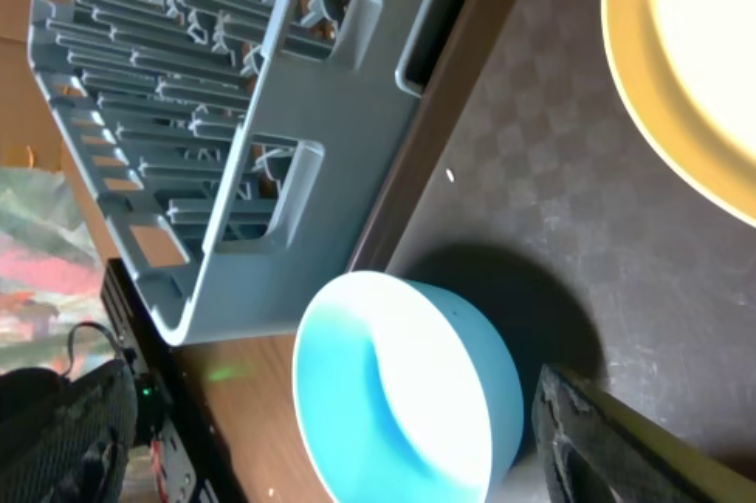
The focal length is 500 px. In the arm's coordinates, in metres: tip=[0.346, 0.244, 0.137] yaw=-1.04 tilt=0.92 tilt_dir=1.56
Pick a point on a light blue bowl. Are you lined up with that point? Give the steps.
Light blue bowl: at (406, 392)
Spot straight below the gripper: (616, 313)
Offset right in the image ≈ -0.102 m
Offset up in the image ≈ -0.056 m
Image right, in the arm's axes = (cos(yaw), sin(yaw)) = (cos(-1.04), sin(-1.04)) = (0.506, -0.862)
Image up, in the arm's axes = (-sin(yaw), cos(yaw)) = (0.862, 0.506)
Move = offset right · image right + offset up · image up = -0.102 · (0.506, -0.862) + (-0.056) · (0.862, 0.506) = (-0.100, 0.060) m
Goal = tip + move = (0.346, 0.244) + (-0.100, 0.060) = (0.246, 0.304) m
Distance to move = √((-0.100)² + 0.060²) = 0.117 m
Lined up (within 0.02 m)? 0.117 ≥ 0.02, so no
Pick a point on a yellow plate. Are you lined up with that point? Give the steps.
Yellow plate: at (713, 8)
Spot straight below the gripper: (616, 313)
Offset right in the image ≈ 0.030 m
Offset up in the image ≈ 0.106 m
Image right, in the arm's axes = (cos(yaw), sin(yaw)) = (cos(-1.04), sin(-1.04)) = (0.506, -0.862)
Image up, in the arm's axes = (-sin(yaw), cos(yaw)) = (0.862, 0.506)
Move = offset right · image right + offset up · image up = 0.030 · (0.506, -0.862) + 0.106 · (0.862, 0.506) = (0.107, 0.028) m
Goal = tip + move = (0.346, 0.244) + (0.107, 0.028) = (0.453, 0.272) m
Distance to move = √(0.107² + 0.028²) = 0.111 m
Lined up (within 0.02 m)? 0.111 ≥ 0.02, so no
